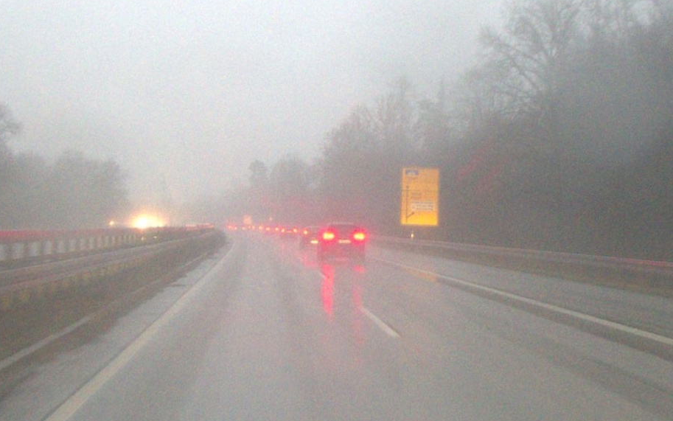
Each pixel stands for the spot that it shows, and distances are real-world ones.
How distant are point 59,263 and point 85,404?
12082mm

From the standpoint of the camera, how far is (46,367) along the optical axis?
12803 mm

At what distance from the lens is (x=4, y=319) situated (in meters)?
16.3

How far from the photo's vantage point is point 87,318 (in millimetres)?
16760

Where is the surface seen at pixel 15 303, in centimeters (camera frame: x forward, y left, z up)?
(1804, 490, -135)

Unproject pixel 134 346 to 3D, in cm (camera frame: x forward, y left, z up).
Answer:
(1454, 248, -159)

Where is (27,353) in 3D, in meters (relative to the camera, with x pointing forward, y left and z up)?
(13.06, 3.42, -1.51)

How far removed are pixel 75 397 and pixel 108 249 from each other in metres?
18.6

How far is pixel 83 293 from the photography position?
21.4 metres

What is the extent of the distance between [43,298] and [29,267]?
5.06 ft

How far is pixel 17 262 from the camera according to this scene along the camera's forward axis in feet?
58.4

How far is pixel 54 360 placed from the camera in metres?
13.4

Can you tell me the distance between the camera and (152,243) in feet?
135

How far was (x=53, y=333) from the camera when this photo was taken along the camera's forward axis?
14744 millimetres

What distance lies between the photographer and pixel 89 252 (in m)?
25.8

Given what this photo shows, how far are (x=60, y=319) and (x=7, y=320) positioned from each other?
152 cm
